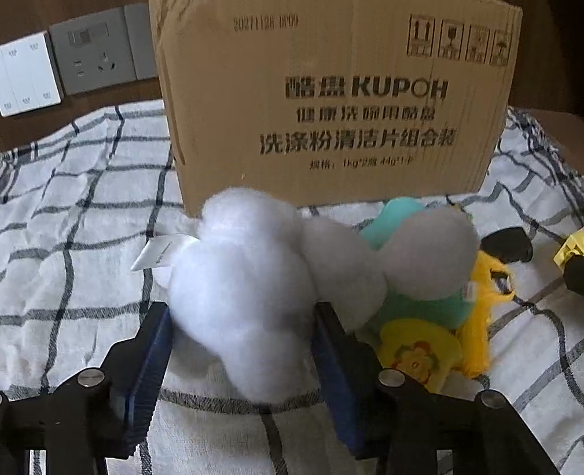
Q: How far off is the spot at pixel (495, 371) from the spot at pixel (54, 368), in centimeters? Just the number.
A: 23.4
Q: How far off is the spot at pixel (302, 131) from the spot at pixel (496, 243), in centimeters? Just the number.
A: 14.8
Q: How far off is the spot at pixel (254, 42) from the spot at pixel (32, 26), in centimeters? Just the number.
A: 29.0
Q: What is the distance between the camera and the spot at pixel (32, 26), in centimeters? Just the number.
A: 24.9
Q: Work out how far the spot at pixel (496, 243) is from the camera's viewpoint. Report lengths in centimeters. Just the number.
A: 21.2
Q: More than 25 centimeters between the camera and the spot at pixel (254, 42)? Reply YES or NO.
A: NO
